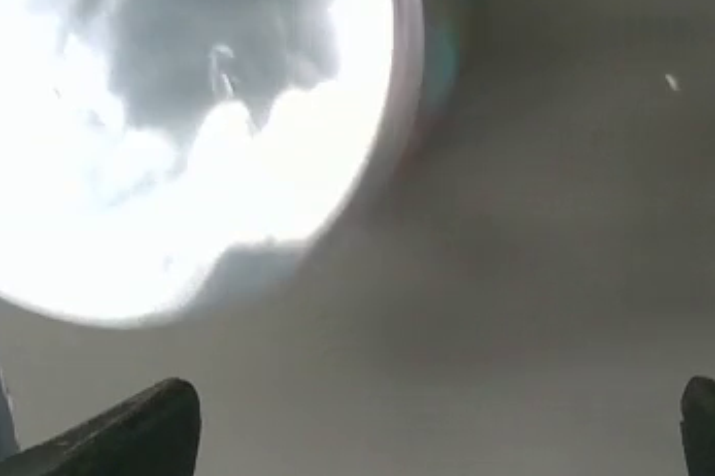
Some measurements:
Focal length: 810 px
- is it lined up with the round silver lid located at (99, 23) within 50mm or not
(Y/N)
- N
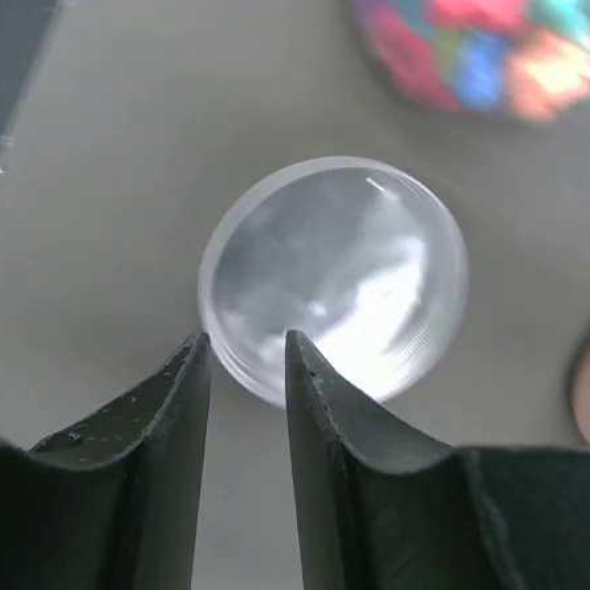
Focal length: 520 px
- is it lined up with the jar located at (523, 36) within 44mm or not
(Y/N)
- N
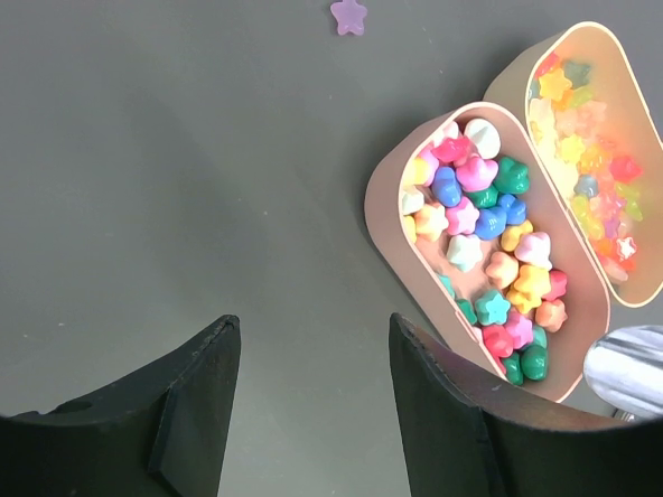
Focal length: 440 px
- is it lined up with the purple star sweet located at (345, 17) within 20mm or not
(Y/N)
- N
